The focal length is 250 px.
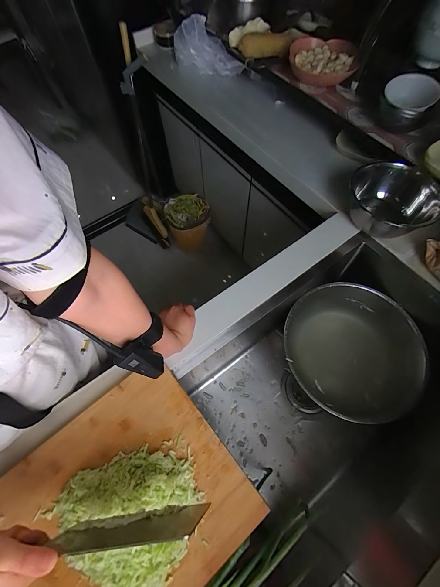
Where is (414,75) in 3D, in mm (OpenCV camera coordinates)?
(427, -479, 559)

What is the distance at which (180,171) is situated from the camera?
1347 millimetres

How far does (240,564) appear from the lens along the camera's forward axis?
35.7 centimetres

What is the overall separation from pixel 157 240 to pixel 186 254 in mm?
205

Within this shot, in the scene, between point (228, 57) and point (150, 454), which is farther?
point (228, 57)

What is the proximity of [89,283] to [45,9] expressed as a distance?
174.6cm

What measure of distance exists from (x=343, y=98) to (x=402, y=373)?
0.698m

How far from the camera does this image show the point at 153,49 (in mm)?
936

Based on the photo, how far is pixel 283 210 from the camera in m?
0.851

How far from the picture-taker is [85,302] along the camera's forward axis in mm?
258

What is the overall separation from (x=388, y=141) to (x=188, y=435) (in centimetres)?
79.3

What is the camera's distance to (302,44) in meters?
0.687

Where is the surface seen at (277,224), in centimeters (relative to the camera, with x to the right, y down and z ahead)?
(21.4, -25.5, 94.3)

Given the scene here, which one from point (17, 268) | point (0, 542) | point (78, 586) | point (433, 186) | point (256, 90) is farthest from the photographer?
point (256, 90)

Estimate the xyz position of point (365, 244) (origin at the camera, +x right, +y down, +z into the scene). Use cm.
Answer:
(34.0, -11.3, 59.2)

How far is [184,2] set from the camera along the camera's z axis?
83.3 centimetres

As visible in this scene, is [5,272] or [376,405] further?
[376,405]

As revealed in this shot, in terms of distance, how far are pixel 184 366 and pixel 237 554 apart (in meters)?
0.275

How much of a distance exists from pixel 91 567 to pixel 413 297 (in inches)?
28.95

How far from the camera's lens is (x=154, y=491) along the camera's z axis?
14.03 inches

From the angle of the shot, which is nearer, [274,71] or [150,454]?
[150,454]

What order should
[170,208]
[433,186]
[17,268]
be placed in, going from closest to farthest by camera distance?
[17,268] → [433,186] → [170,208]

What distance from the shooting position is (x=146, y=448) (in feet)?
1.319
